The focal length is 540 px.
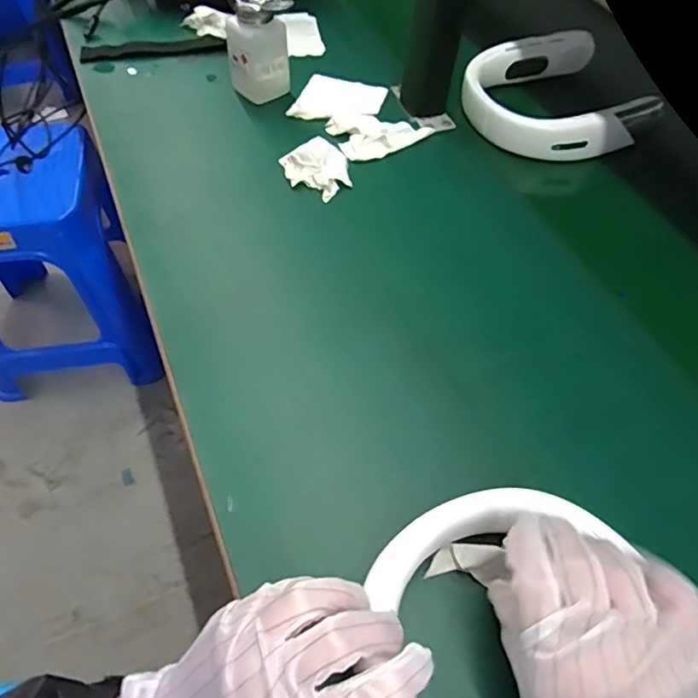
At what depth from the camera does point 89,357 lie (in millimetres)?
1185

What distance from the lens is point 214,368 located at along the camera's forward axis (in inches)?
26.10

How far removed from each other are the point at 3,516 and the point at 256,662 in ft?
3.509

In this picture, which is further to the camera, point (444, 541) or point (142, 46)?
point (142, 46)

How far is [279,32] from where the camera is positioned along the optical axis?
1.976 feet

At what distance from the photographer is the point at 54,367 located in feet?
3.876

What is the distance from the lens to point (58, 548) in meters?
1.050

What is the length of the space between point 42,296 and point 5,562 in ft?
2.275

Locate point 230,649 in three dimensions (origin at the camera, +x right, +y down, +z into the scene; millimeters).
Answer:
(-57, 146, 263)

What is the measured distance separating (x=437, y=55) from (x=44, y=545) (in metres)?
1.087

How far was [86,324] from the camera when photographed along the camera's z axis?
143.9 centimetres

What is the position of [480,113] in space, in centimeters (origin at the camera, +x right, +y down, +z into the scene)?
(15.5, -27.6, 63.7)

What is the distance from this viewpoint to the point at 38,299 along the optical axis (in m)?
1.430

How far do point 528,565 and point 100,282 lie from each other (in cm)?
98.9

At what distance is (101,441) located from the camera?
119.6cm

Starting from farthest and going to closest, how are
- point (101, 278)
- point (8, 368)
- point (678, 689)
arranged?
point (8, 368) → point (101, 278) → point (678, 689)

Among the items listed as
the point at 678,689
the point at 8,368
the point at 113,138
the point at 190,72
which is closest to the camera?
the point at 678,689

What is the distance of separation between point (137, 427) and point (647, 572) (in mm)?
1123

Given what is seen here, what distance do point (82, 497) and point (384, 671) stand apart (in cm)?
103.4

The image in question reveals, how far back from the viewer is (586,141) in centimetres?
60.5

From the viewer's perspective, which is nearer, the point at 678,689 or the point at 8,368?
the point at 678,689

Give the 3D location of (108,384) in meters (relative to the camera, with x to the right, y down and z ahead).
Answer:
(-0.539, 0.079, 1.217)

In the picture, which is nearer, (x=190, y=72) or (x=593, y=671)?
(x=593, y=671)
